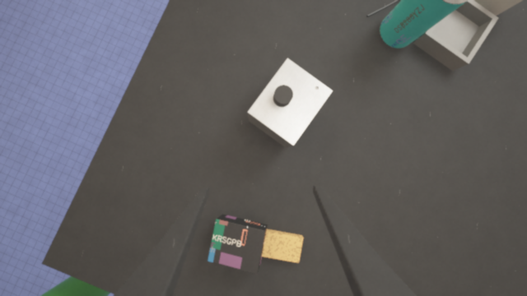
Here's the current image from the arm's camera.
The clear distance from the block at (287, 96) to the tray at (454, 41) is 21.6 centimetres.
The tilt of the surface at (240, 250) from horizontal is 10°.
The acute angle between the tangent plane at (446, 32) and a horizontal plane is 0°.
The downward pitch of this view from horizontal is 87°.
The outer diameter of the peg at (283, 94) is 2.6 centimetres.
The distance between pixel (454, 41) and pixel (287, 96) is 36.1 centimetres.
